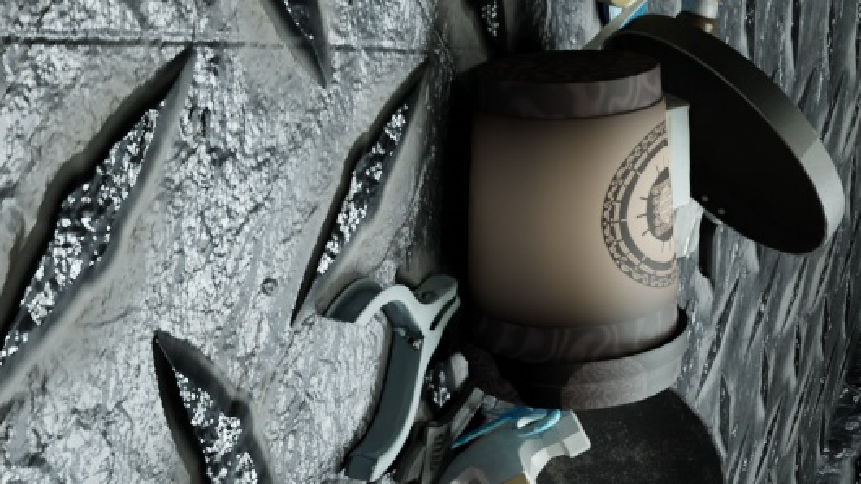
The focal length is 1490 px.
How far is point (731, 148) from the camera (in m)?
1.168
